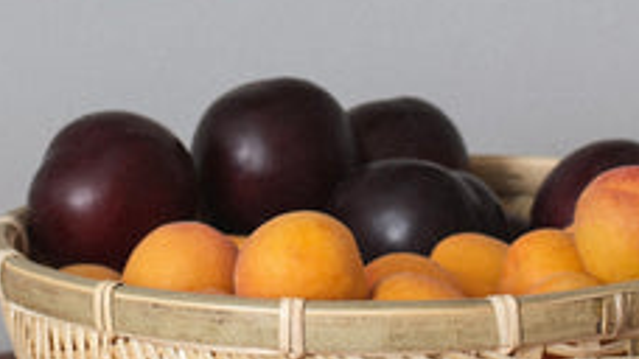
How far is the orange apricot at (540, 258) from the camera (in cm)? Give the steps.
Edges: (501, 280), (591, 280)
Actual size ≈ 4.0 cm
Apparent size = 591 − 501 = 90 px
Focal length ≈ 2060 px
Distance from the camera = focal length × actual size ÷ apparent size = 2060 × 4.0 ÷ 90 = 91.6 cm
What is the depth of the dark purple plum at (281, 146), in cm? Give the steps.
Edges: (192, 156), (353, 156)
Actual size ≈ 7.8 cm
Apparent size = 353 − 192 = 161 px
Distance from the camera = focal length × actual size ÷ apparent size = 2060 × 7.8 ÷ 161 = 99.8 cm
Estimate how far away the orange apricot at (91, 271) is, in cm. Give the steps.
Edges: (61, 267), (120, 276)
Actual size ≈ 2.7 cm
Apparent size = √((120 − 61)² + (276 − 267)²) = 60 px
Distance from the camera = focal length × actual size ÷ apparent size = 2060 × 2.7 ÷ 60 = 92.7 cm
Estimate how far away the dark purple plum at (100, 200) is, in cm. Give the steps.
Edges: (27, 191), (197, 190)
Actual size ≈ 8.0 cm
Apparent size = √((197 − 27)² + (191 − 190)²) = 170 px
Distance from the camera = focal length × actual size ÷ apparent size = 2060 × 8.0 ÷ 170 = 96.9 cm
